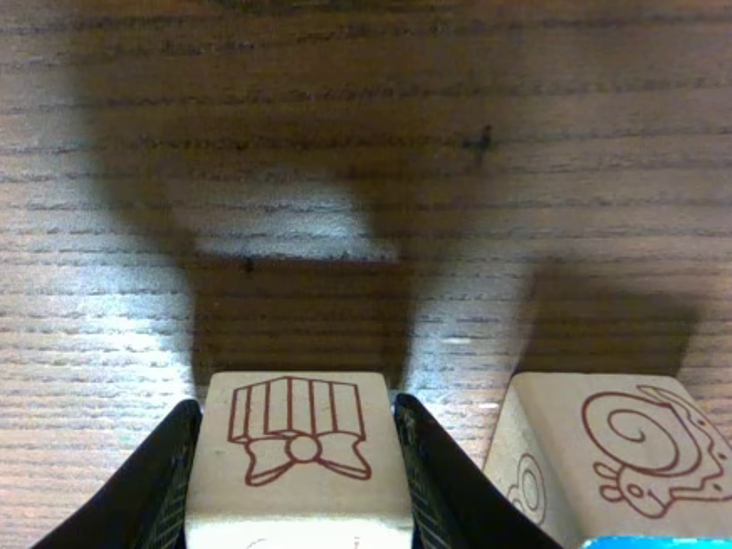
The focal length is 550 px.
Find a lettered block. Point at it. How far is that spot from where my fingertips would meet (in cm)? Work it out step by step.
Where the fingertips would meet: pixel (287, 444), depth ≈ 9.5 cm
Lettered block: pixel (299, 484), depth ≈ 7.5 cm
Ahead = object depth - fingertip depth = 7.5 - 9.5 = -2.0 cm
Right of the fingertips ≈ 0.2 cm
Down from the fingertips ≈ -0.2 cm
Total distance = sqrt(ahead^2 + right^2 + down^2) = sqrt((-2.0)^2 + 0.2^2 + (-0.2)^2) = 2.0 cm
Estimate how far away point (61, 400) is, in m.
0.10
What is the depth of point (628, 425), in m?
0.09
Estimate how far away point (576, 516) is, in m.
0.07
